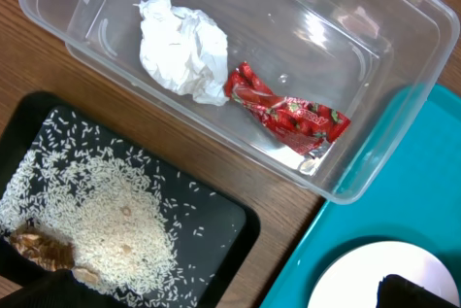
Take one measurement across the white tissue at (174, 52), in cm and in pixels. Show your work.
Actual size ≈ 8.4 cm
Edges: (140, 53), (226, 52)
Apparent size = √((226 - 140)² + (53 - 52)²) = 86 px
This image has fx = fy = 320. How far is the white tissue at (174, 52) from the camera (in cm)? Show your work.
Depth = focal length × actual size / apparent size = 320 × 8.4 / 86 = 31.3 cm
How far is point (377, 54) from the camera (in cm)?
35.5
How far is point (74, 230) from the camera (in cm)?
35.0
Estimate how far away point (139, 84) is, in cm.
31.9
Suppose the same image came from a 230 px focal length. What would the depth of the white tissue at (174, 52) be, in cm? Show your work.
Depth = focal length × actual size / apparent size = 230 × 8.4 / 86 = 22.5 cm
